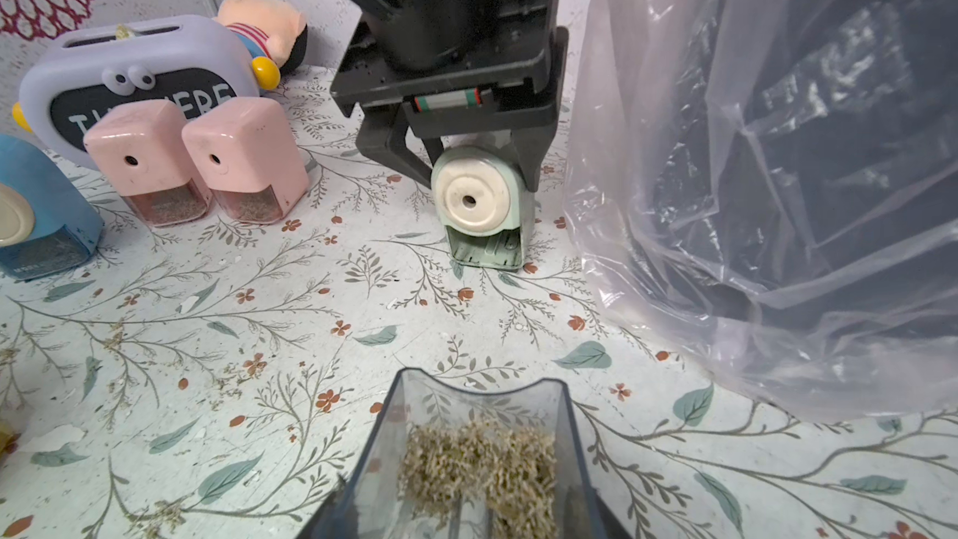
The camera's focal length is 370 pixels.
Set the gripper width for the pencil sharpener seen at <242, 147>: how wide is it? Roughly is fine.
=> I'd estimate 3 inches.
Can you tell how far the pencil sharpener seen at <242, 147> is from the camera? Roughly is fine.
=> Maybe 11 inches.
